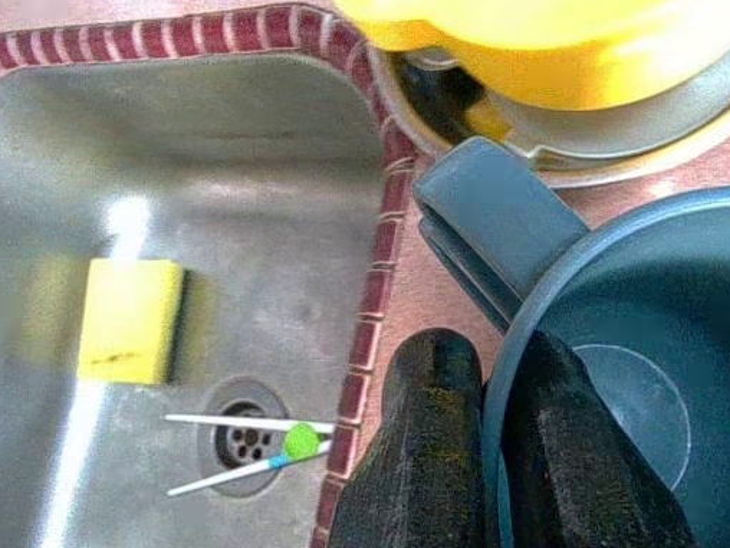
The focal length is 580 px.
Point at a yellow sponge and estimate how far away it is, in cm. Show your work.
Position in the image: (134, 295)
Endpoints: (123, 381), (137, 261)
Span in the image = sqrt((137 - 123)^2 + (381 - 261)^2) = 121 px
True span ≈ 9.2 cm
Distance = focal length * true span / span in the image = 580 * 9.2 / 121 = 44.1 cm
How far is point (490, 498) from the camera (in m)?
0.072
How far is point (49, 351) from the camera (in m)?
0.428
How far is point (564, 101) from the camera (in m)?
0.151
